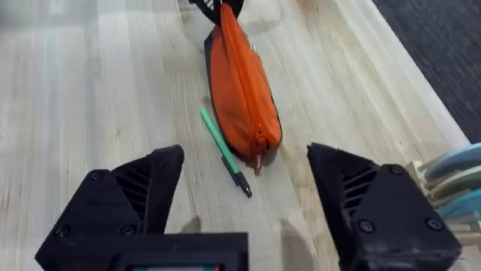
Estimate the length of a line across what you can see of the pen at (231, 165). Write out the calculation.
True size ≈ 14.3 cm
Edges: (200, 110), (249, 197)
Size in pixels = √((249 − 200)² + (197 − 110)²) = 100 px
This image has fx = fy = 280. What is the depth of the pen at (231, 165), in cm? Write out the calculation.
Depth = focal length × true size / size in pixels = 280 × 14.3 / 100 = 40.0 cm
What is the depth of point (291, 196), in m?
0.363
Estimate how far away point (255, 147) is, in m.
0.329
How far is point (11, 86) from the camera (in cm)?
38.4
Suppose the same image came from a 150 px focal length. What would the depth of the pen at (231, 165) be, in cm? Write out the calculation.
Depth = focal length × true size / size in pixels = 150 × 14.3 / 100 = 21.4 cm
